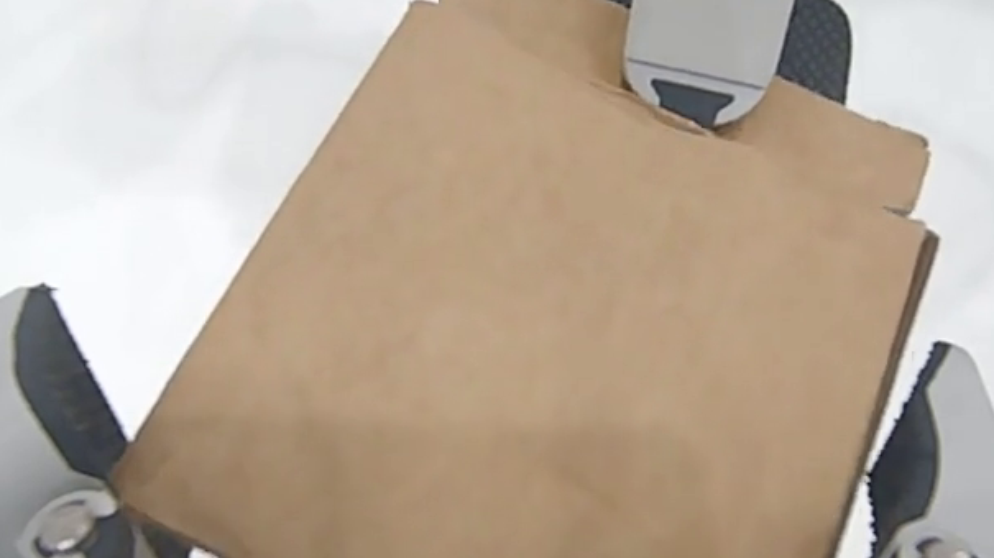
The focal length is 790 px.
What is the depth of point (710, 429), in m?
0.101
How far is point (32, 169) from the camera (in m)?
0.193
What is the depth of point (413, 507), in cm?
9.6
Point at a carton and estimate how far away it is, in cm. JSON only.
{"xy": [536, 350], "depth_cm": 10.4}
